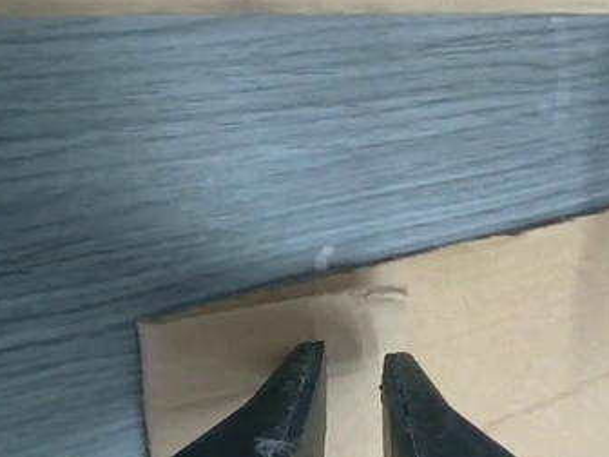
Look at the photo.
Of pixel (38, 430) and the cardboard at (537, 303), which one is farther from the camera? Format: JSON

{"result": "cardboard at (537, 303)"}

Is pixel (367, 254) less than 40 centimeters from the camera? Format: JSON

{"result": true}

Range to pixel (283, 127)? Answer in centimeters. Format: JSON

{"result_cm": 14.5}

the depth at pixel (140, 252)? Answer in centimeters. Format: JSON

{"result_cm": 13.5}

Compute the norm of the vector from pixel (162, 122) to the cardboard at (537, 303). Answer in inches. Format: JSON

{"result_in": 4.9}

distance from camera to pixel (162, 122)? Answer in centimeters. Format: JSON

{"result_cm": 13.1}

